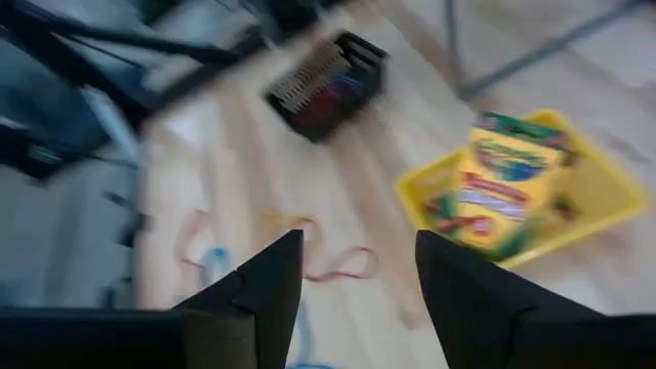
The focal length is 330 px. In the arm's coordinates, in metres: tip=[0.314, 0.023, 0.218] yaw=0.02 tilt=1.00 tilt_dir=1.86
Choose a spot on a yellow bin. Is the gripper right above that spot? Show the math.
Yellow bin: pixel (600, 180)
Spot straight below the gripper: (444, 344)
Error right in the image ≈ 0.147 m
Error up in the image ≈ 0.108 m
Image right, in the arm's axes = (cos(yaw), sin(yaw)) = (cos(0.02), sin(0.02)) = (1.000, 0.020)
Image up, in the arm's axes = (-sin(yaw), cos(yaw)) = (-0.020, 1.000)
Move = error right × image right + error up × image up = 0.147 × (1.000, 0.020) + 0.108 × (-0.020, 1.000) = (0.145, 0.111) m
New position = tip + move = (0.314, 0.023) + (0.145, 0.111) = (0.459, 0.134) m
Length of the move = √(0.145² + 0.111²) = 0.183 m
Lined up (within 0.02 m)? 0.183 ≥ 0.02, so no
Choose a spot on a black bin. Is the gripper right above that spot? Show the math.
Black bin: pixel (320, 93)
Spot straight below the gripper: (444, 344)
Error right in the image ≈ -0.114 m
Error up in the image ≈ 0.348 m
Image right, in the arm's axes = (cos(yaw), sin(yaw)) = (cos(0.02), sin(0.02)) = (1.000, 0.020)
Image up, in the arm's axes = (-sin(yaw), cos(yaw)) = (-0.020, 1.000)
Move = error right × image right + error up × image up = -0.114 × (1.000, 0.020) + 0.348 × (-0.020, 1.000) = (-0.121, 0.346) m
New position = tip + move = (0.314, 0.023) + (-0.121, 0.346) = (0.193, 0.369) m
Length of the move = √((-0.121)² + 0.346²) = 0.367 m
Lined up (within 0.02 m)? 0.367 ≥ 0.02, so no
